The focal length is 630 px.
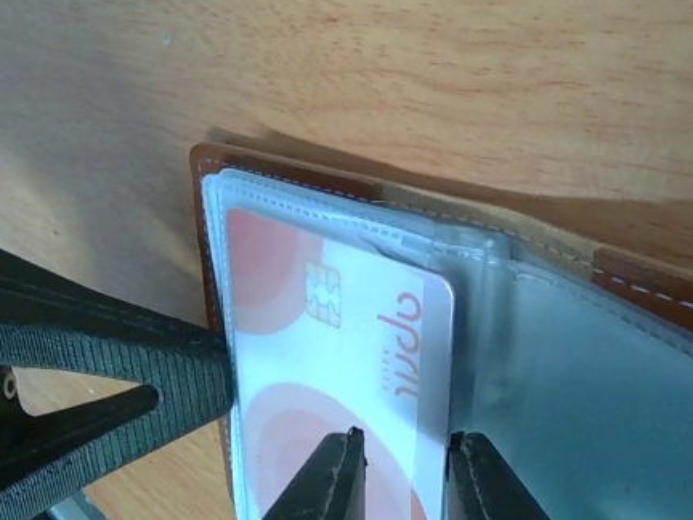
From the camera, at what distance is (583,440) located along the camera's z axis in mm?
84

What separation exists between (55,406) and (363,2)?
0.828ft

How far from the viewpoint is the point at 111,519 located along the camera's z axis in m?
0.276

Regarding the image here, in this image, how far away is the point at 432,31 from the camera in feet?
0.314

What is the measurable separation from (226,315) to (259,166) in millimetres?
32

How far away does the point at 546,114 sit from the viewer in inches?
3.37

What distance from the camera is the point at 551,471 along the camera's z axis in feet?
0.290

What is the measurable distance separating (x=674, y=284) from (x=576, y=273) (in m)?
0.013

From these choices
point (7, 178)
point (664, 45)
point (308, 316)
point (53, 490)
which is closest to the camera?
point (664, 45)

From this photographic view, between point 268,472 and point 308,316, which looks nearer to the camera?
point 308,316

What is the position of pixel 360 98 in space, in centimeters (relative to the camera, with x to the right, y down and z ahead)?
(0.3, -2.8, 11.0)

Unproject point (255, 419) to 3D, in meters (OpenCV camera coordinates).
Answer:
(-0.019, 0.034, 0.138)

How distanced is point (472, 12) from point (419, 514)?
3.23 inches

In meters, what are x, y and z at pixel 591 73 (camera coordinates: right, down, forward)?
(0.032, -0.025, 0.079)

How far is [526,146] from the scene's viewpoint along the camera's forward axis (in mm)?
89

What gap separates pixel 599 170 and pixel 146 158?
0.126 m

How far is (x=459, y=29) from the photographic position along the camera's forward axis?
0.302 feet

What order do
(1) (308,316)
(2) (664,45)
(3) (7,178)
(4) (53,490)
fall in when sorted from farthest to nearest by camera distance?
(3) (7,178)
(4) (53,490)
(1) (308,316)
(2) (664,45)

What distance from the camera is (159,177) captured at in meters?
0.170

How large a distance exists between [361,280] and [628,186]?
4.4 centimetres

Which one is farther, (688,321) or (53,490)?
(53,490)

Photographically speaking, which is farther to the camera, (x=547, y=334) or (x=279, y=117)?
(x=279, y=117)

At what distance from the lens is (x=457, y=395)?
0.096 meters
